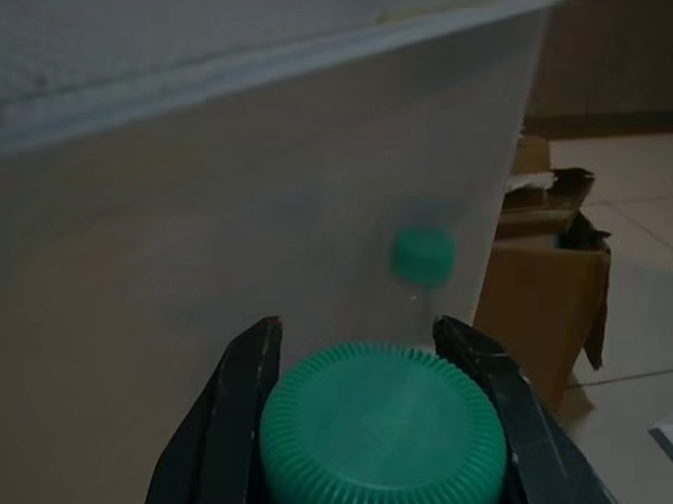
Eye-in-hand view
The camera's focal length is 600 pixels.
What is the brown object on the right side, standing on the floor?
It is an open cardboard box.
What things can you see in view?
Green ribbed cap, black gripper fingers, pale shiny panel, cardboard box, tiled floor
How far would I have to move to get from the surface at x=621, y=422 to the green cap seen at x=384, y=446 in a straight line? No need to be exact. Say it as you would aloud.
One hundred two centimetres.
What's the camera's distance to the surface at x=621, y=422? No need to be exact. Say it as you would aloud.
Ninety-six centimetres.
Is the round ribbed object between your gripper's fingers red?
No, the round ribbed object between my fingers is green.
